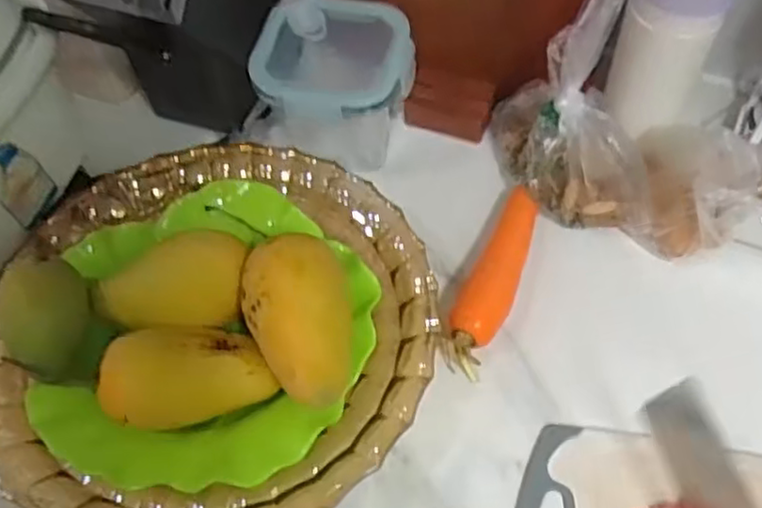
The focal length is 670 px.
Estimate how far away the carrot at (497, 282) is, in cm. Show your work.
Opposite edges: (535, 200), (451, 368)
Real size: about 16.9 cm
Size in the image = sqrt((535 - 451)^2 + (368 - 200)^2) = 188 px
Depth = focal length * real size / size in the image = 670 * 16.9 / 188 = 60.2 cm
